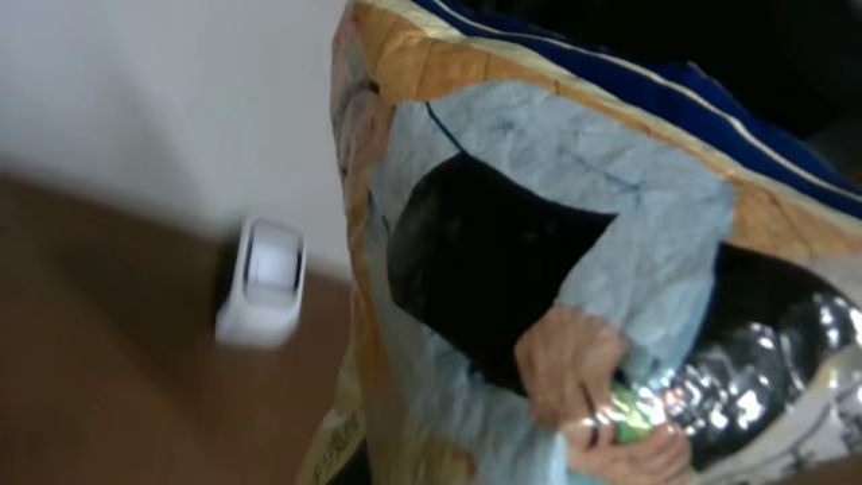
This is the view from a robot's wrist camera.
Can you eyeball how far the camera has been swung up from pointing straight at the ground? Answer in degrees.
Roughly 59°
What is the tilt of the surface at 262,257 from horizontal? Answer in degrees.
Roughly 20°
